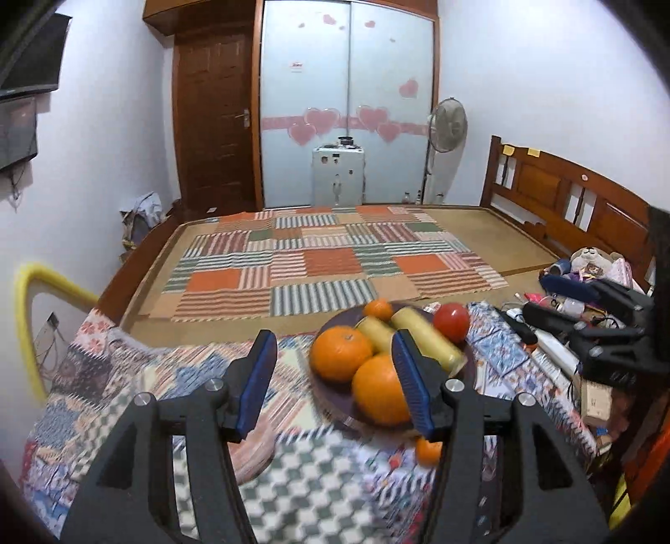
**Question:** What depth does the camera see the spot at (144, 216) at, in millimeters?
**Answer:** 1356 millimeters.

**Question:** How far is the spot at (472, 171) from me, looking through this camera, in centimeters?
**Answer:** 163.3 centimeters.

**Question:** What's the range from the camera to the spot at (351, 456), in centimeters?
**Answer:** 19.4 centimeters.

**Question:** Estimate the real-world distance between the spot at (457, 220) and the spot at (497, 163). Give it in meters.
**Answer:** 0.597 meters.

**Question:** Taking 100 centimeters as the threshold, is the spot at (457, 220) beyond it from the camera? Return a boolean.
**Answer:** True

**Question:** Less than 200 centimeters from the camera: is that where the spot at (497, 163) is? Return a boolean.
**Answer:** True

